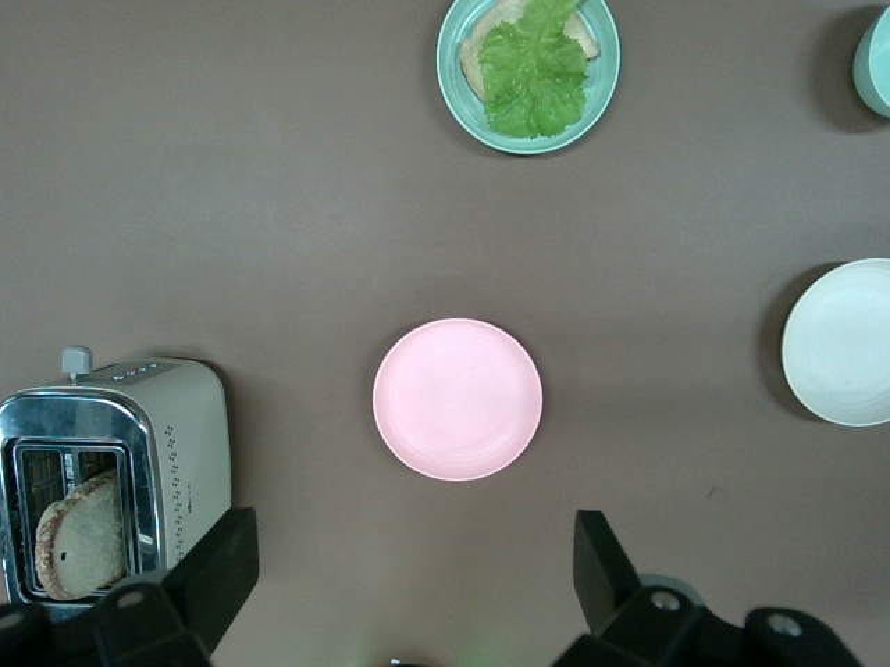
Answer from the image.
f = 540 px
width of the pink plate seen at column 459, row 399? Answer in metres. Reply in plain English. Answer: 0.201 meters or so.
